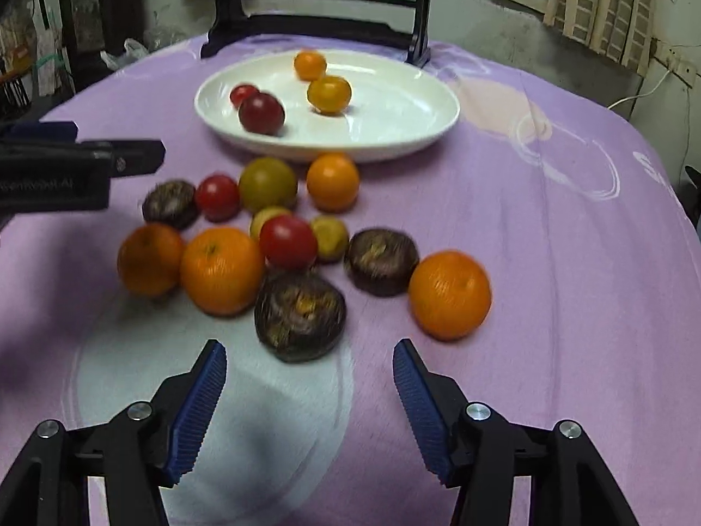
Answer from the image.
The physical width of the small red tomato near <216, 197> comes out to 2.9 centimetres.
Looking through the camera, the white plate near <401, 108> is about 31.5 centimetres away.
